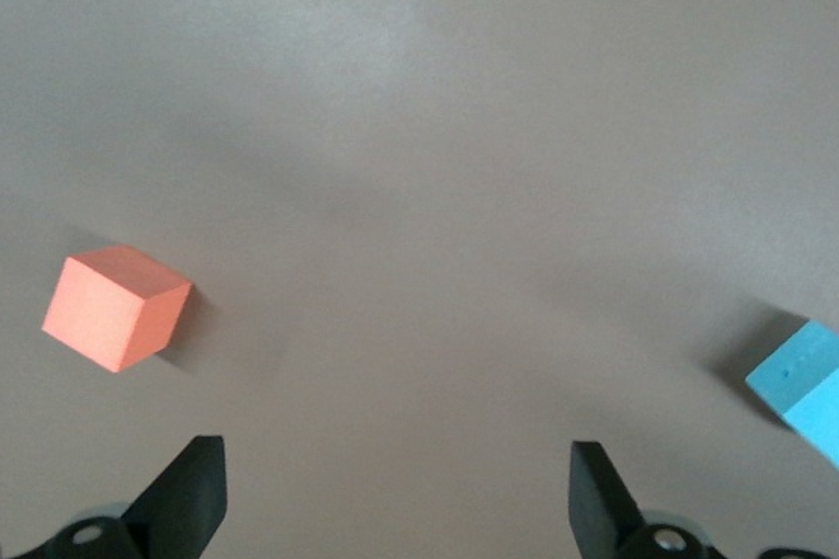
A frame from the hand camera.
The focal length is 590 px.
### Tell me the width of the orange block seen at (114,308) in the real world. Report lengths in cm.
8.8 cm, roughly.

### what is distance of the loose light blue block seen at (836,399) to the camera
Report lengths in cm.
Approximately 33.7 cm.

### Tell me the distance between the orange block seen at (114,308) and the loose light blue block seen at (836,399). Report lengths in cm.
~45.6 cm

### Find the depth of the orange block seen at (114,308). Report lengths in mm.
It's roughly 394 mm from the lens.

